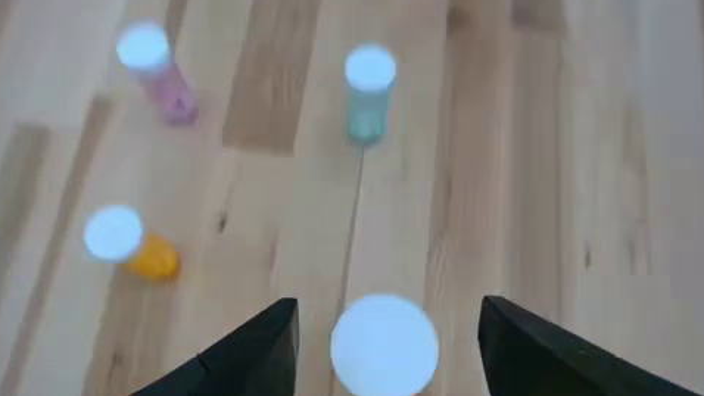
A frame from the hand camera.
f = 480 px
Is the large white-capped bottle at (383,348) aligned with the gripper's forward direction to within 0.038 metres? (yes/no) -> no
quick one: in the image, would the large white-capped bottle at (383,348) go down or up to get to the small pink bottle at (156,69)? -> up
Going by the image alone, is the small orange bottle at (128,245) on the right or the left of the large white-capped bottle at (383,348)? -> left
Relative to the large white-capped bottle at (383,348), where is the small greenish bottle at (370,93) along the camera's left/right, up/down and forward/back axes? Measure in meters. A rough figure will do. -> left: 0.00; up: 0.12; forward: 0.04
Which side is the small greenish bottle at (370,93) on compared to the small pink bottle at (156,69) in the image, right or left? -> right
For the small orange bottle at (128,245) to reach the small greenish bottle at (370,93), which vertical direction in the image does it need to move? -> up
